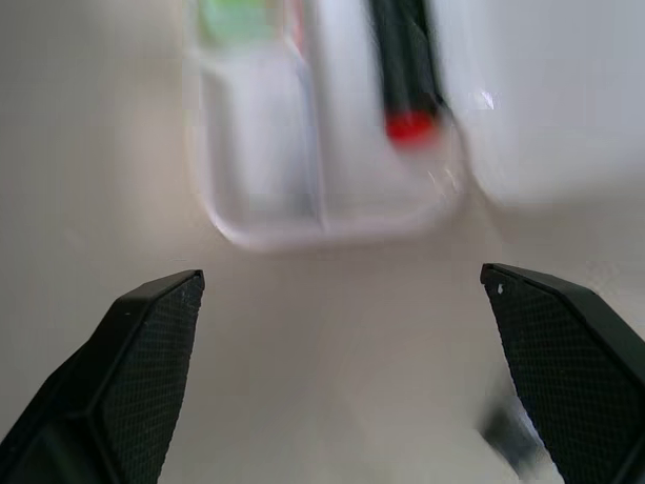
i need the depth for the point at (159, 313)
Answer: 7 cm from the camera.
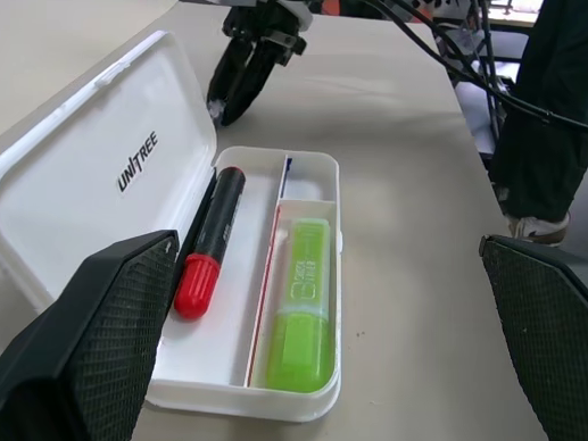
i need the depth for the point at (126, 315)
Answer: 7 cm from the camera.
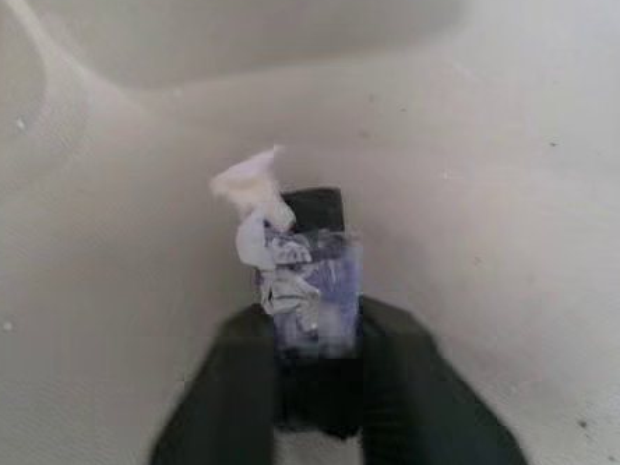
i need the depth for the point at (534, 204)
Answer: 11 cm from the camera.
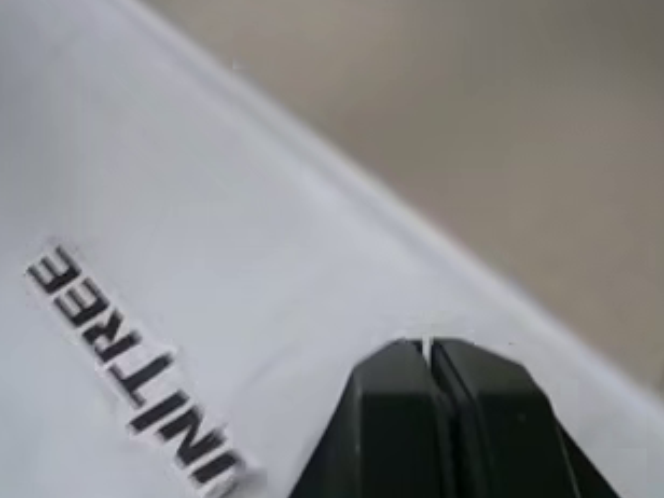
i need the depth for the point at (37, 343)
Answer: 12 cm from the camera.
